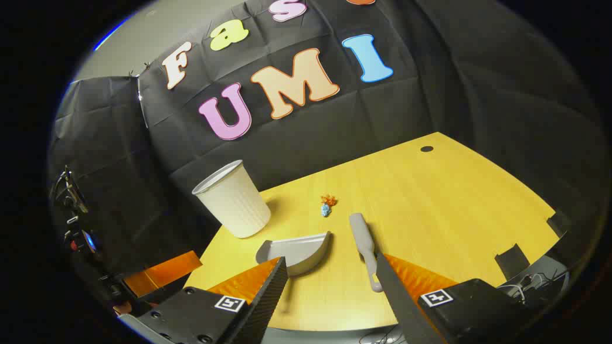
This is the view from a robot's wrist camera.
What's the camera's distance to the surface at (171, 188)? 1075 mm
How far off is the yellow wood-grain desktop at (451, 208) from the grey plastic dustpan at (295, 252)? 455 mm
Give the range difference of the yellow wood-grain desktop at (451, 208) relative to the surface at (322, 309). 88 mm
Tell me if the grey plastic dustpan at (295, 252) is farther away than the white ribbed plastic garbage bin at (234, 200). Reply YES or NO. NO
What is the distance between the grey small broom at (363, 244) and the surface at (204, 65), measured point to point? 1200 mm
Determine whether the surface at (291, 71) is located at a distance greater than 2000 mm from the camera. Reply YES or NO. NO
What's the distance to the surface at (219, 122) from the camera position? 944 mm
